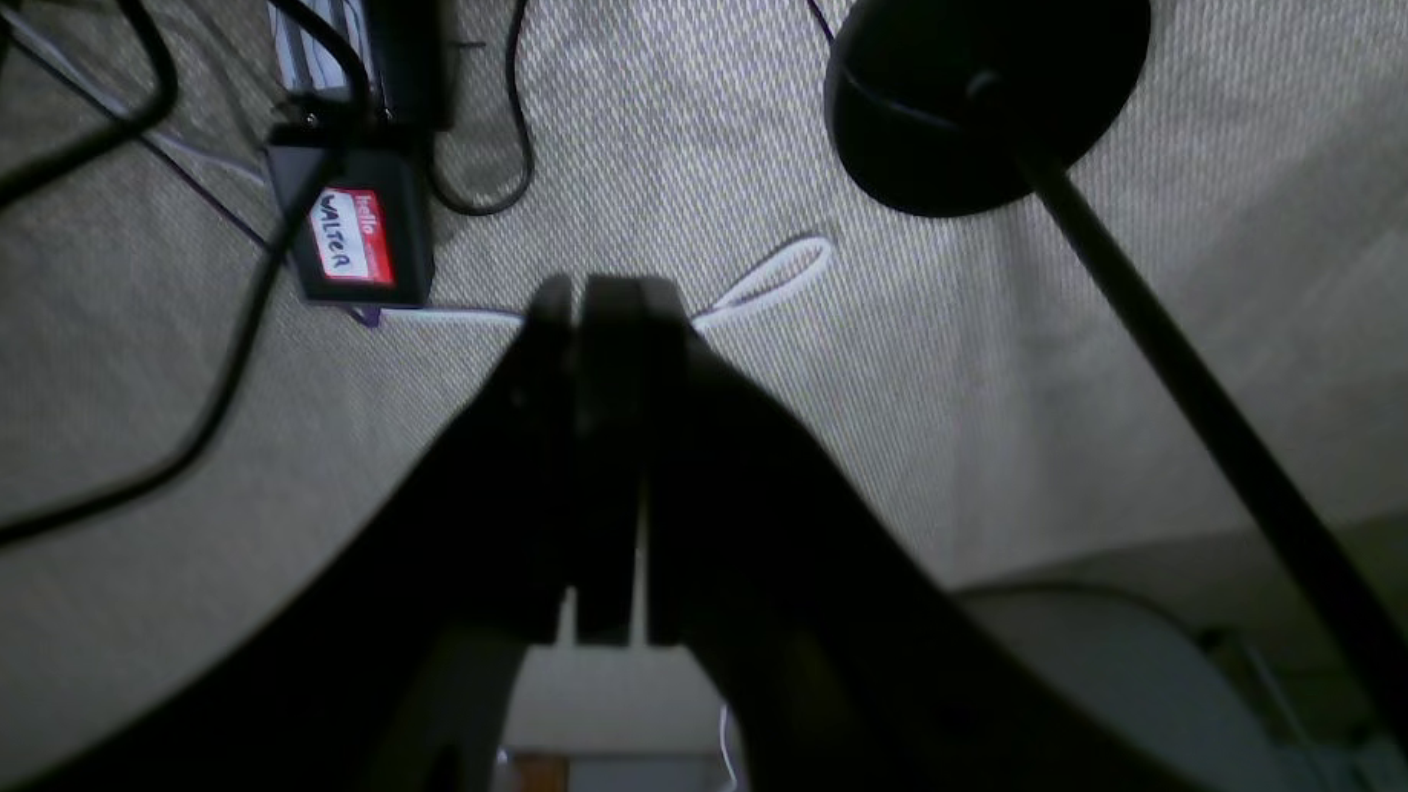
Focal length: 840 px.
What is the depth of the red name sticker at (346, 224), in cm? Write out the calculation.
Real size ~ 7.0 cm
Opposite edges: (340, 188), (356, 282)
Apparent size = sqrt((356 - 340)**2 + (282 - 188)**2) = 95 px
Depth = focal length * real size / apparent size = 840 * 7.0 / 95 = 61.9 cm
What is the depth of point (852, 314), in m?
0.771
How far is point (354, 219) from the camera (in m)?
0.579
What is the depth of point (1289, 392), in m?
0.861
